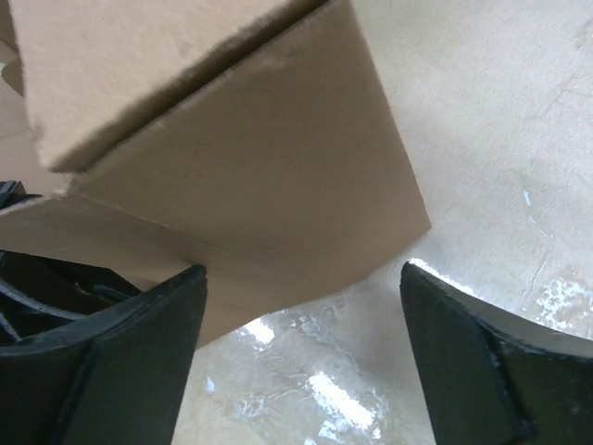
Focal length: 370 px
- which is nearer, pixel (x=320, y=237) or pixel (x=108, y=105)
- Pixel (x=108, y=105).
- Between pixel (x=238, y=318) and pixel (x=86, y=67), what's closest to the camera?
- Pixel (x=86, y=67).
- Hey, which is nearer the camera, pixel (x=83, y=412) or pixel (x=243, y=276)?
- Pixel (x=83, y=412).
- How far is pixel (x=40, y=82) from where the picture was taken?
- 72 millimetres.
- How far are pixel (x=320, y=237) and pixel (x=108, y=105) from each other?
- 99 millimetres.
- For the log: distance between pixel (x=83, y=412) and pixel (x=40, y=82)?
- 65 millimetres.
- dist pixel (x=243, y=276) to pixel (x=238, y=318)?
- 79 millimetres.
